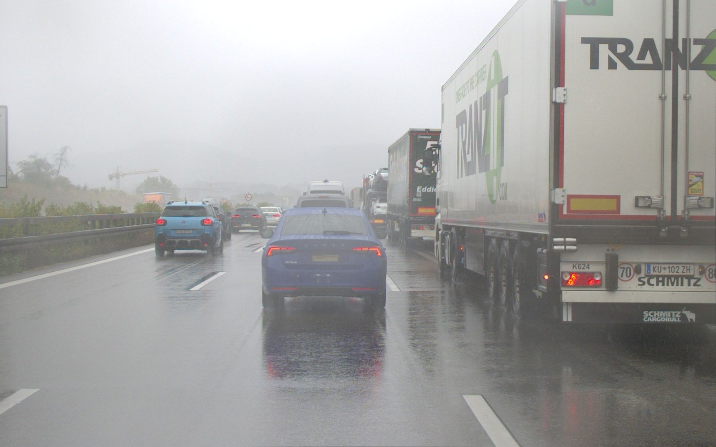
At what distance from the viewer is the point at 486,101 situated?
13.2 meters

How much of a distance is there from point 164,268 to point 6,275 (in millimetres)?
5476

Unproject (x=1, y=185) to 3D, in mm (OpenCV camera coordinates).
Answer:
(-8561, -810, 30868)

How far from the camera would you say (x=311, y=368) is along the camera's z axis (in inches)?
667

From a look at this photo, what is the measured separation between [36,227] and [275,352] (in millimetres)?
15769

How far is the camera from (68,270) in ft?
92.8

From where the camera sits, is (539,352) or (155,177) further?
(155,177)

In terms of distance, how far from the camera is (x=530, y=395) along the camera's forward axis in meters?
13.2

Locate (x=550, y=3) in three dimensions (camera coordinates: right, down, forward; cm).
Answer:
(201, -221, 1320)

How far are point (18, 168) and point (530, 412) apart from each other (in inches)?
811

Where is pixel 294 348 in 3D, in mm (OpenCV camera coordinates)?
(-823, 1713, 17034)

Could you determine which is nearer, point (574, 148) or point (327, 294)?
point (574, 148)

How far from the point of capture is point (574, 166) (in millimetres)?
13158

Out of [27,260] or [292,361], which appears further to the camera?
[27,260]

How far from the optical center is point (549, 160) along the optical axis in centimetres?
1327

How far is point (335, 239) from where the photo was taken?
17.1 metres

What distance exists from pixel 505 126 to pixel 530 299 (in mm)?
1817

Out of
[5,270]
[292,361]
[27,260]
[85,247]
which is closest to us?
[292,361]

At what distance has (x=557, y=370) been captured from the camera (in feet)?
43.2

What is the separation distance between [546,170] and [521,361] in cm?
197

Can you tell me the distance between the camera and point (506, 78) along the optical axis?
13.3 metres

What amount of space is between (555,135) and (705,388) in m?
17.9

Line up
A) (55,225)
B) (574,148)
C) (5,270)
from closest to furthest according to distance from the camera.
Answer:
(574,148)
(5,270)
(55,225)
